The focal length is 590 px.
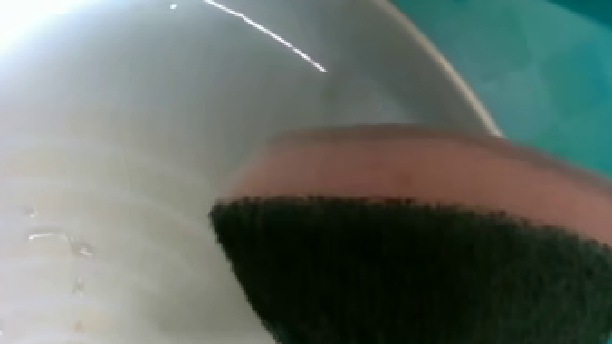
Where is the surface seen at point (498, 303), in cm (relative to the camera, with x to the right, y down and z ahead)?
(2.2, 1.5, 6.3)

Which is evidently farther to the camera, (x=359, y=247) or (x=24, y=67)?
(x=24, y=67)

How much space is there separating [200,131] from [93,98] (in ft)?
0.061

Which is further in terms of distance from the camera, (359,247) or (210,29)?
(210,29)

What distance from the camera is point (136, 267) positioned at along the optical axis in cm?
11.3

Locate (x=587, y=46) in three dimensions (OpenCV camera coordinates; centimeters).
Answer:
(5.4, -2.5, 10.8)

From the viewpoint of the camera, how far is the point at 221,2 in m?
0.109

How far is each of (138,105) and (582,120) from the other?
8.3 centimetres

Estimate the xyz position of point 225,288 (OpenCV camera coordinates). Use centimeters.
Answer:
(-1.5, 2.2, 11.4)

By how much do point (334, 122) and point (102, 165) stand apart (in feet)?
0.137

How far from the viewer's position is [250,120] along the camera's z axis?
110 millimetres

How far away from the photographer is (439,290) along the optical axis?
63 mm

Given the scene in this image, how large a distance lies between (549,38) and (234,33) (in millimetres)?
58

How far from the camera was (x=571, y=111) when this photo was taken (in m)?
0.110

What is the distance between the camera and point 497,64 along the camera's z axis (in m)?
0.109

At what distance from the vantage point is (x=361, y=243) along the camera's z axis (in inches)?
2.51

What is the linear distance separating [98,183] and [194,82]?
0.99 inches

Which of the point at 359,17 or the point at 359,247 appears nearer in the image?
the point at 359,247

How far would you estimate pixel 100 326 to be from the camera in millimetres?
115

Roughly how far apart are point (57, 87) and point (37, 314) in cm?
4.1

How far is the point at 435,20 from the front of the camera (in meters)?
0.109
